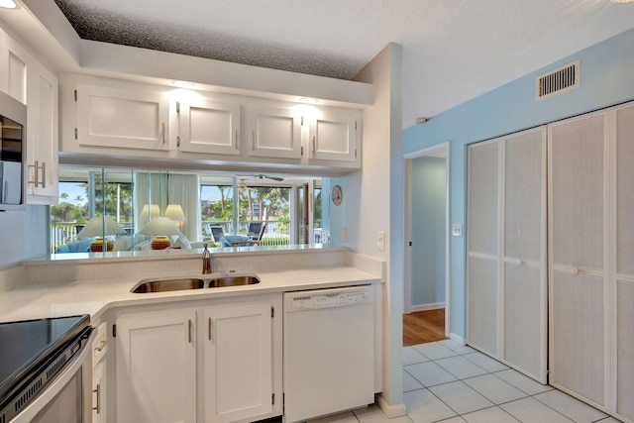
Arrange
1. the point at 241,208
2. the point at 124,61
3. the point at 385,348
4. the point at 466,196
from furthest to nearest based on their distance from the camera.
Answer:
1. the point at 241,208
2. the point at 466,196
3. the point at 385,348
4. the point at 124,61

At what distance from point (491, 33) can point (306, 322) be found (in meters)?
2.23

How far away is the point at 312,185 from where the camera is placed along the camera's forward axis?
6.78 m

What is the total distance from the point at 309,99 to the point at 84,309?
5.94 ft

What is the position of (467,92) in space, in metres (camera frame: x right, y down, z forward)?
(1.43, -1.13, 2.81)

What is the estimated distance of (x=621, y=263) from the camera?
1885mm

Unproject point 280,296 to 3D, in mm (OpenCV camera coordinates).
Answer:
(-226, 533, 1845)

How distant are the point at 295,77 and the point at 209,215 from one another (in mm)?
5371

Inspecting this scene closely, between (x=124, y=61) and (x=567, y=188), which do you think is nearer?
(x=124, y=61)

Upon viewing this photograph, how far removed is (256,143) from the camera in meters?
2.10

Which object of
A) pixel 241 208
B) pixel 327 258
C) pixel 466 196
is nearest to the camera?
pixel 327 258

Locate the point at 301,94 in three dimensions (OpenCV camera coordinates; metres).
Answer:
(-0.11, -0.83, 2.10)

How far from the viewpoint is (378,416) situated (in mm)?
2004

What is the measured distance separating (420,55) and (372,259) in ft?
5.12

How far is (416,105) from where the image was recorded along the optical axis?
313 cm

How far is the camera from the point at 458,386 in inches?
91.8

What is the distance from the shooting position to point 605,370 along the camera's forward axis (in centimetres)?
195

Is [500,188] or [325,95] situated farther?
[500,188]

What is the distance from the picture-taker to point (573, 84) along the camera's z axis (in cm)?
213

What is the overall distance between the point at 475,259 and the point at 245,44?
2.81m

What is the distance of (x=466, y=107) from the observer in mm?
3018

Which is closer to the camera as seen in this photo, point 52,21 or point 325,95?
point 52,21

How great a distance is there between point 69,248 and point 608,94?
231 inches
